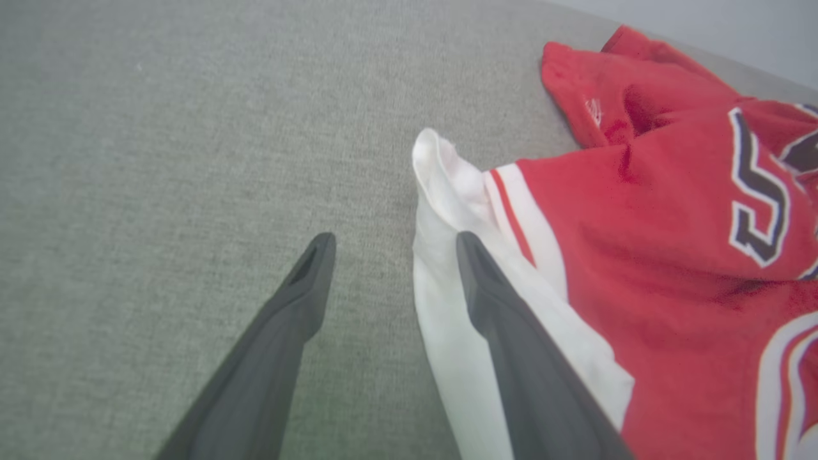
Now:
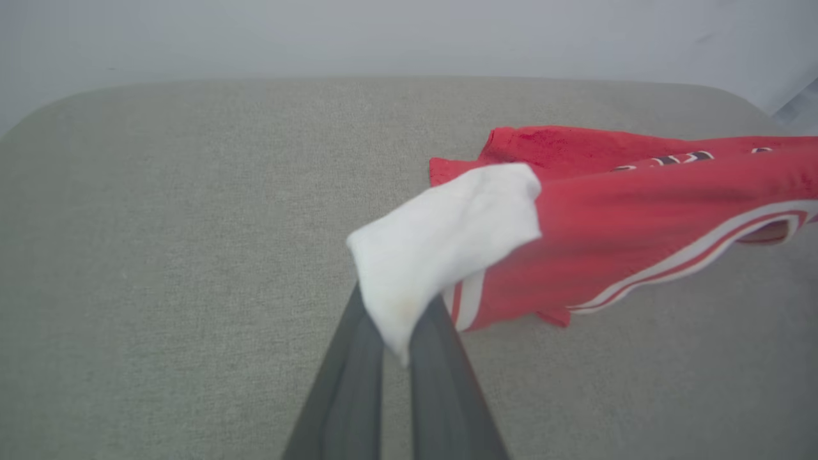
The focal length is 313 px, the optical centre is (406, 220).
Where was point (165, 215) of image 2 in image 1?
[208, 24]
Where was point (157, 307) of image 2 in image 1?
[168, 106]
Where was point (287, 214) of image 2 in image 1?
[357, 55]
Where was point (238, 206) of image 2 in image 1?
[298, 35]
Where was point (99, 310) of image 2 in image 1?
[95, 94]
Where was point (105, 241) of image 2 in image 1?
[129, 33]
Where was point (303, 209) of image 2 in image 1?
[377, 56]
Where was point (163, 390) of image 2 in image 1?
[144, 198]
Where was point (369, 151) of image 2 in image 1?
[466, 27]
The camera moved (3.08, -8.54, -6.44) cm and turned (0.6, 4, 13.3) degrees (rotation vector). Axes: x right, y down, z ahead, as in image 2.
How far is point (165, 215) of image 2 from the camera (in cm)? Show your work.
In image 1: (208, 24)
Lens distortion: small
Corrected for the turn = (208, 24) rotated by (-0.6, -4, -13.3) degrees = (135, 74)
Disparity in y = 74 - 215 = -141 px
Pixels from centre = 74 - 220 = -146 px
Depth = (focal length · move down - pixels from centre · move ahead) / disparity = (313 · (-8.54) - (-146) · (-6.44)) / (-141) = (-2673.02 - 940.24) / (-141) = -3613.26 / (-141) = 25.6 cm
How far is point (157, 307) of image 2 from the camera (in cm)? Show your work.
In image 1: (168, 106)
Lens distortion: small
Corrected for the turn = (168, 106) rotated by (-0.6, -4, -13.3) degrees = (111, 167)
Disparity in y = 167 - 307 = -140 px
Pixels from centre = 167 - 220 = -53 px
Depth = (focal length · move down - pixels from centre · move ahead) / disparity = (313 · (-8.54) - (-53) · (-6.44)) / (-140) = (-2673.02 - 341.32) / (-140) = -3014.34 / (-140) = 21.5 cm
